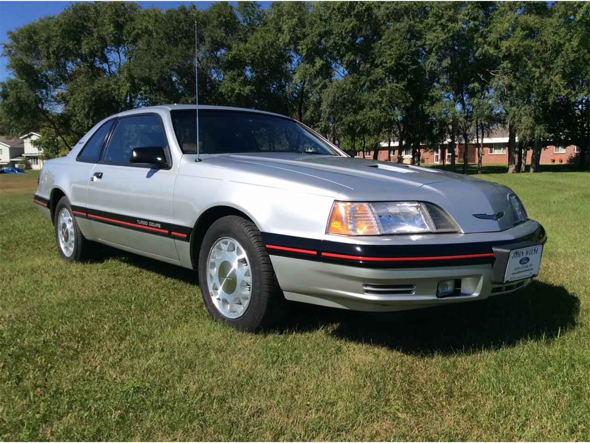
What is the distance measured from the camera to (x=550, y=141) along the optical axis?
45.1 m

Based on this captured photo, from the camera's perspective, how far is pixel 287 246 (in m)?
2.72

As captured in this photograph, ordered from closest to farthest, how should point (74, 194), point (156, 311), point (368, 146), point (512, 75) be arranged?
point (156, 311), point (74, 194), point (512, 75), point (368, 146)

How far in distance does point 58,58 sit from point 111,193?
3780cm

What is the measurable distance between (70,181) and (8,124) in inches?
1512

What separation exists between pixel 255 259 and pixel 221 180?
24.8 inches

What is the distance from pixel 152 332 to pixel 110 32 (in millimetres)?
37436

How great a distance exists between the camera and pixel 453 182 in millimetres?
2947

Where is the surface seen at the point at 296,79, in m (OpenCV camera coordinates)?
(0.11, -9.42, 31.12)

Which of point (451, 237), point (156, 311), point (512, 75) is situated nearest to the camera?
point (451, 237)

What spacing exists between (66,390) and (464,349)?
229 cm

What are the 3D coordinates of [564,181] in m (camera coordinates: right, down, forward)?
(12.01, -1.77, 20.83)

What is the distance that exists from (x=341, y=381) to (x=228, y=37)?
33.7 m

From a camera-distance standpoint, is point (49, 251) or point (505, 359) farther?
point (49, 251)

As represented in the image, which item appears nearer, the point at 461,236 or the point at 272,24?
the point at 461,236

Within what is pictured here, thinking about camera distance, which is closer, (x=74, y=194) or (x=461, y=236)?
(x=461, y=236)

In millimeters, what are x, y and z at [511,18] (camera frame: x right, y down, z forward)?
(14328, -13443, 31000)

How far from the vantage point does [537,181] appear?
21.2m

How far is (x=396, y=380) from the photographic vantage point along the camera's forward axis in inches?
98.8

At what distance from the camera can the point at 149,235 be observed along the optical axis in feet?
12.4

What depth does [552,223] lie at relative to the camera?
7.80 m

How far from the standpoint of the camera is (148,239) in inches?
150

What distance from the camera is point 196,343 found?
2.93 m
